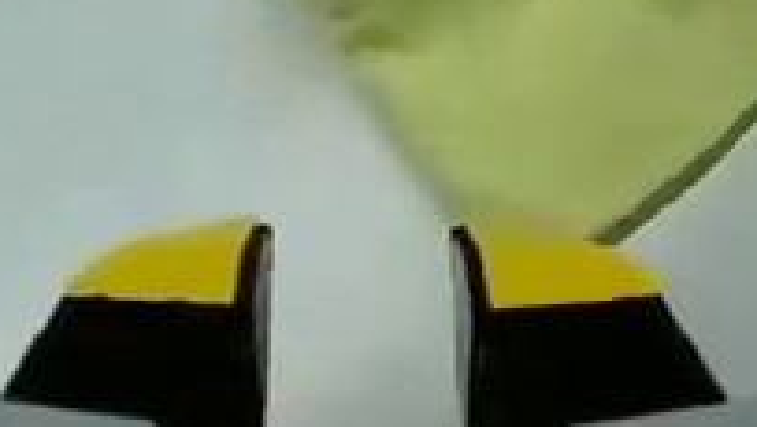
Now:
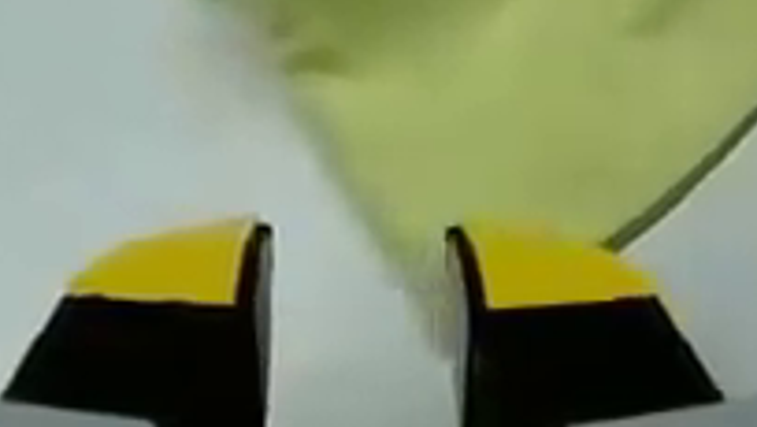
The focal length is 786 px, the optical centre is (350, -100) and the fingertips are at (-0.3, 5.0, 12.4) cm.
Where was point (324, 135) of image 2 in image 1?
[384, 110]
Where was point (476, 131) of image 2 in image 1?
[522, 106]
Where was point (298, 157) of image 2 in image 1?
[360, 133]
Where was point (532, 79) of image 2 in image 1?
[570, 57]
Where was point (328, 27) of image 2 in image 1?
[385, 7]
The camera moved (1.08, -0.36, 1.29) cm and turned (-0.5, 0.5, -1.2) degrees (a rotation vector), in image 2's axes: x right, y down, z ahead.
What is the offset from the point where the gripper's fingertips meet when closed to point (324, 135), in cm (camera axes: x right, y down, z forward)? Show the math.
Same point in image 1: (384, 110)
Lens distortion: small
Without the rotation = (384, 110) rotated by (0.5, -0.5, 1.2) degrees = (373, 103)
Disparity in x = 373 - 324 = 49 px
Pixels from centre = 373 - 350 = 23 px
Depth = (focal length · move right - pixels from centre · move ahead) / disparity = (786 · 1.08 - 23 · 1.29) / 49 = (848.88 - 29.67) / 49 = 819.21 / 49 = 16.7 cm
Right of the camera ≈ -0.6 cm
Down from the camera ≈ 5.2 cm
From the fingertips = (right, down, depth) - fingertips = (-0.6, 5.2, 16.7) - (-0.3, 5.0, 12.4) = (-0.3, 0.2, 4.3) cm
If I closed now, would that point be between the fingertips? no
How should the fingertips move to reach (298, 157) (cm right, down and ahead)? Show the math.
Same point in image 1: (360, 133)
Lens distortion: small
Without the rotation = (360, 133) rotated by (0.5, -0.5, 1.2) degrees = (348, 126)
Disparity in x = 348 - 298 = 50 px
Pixels from centre = 348 - 350 = -2 px
Depth = (focal length · move right - pixels from centre · move ahead) / disparity = (786 · 1.08 - (-2) · 1.29) / 50 = (848.88 - (-2.58)) / 50 = 851.46 / 50 = 17.0 cm
Right of the camera ≈ -1.2 cm
Down from the camera ≈ 5.8 cm
From the fingertips = (right, down, depth) - fingertips = (-1.2, 5.8, 17.0) - (-0.3, 5.0, 12.4) = (-0.9, 0.8, 4.6) cm
If I closed now, would that point be between the fingertips? no
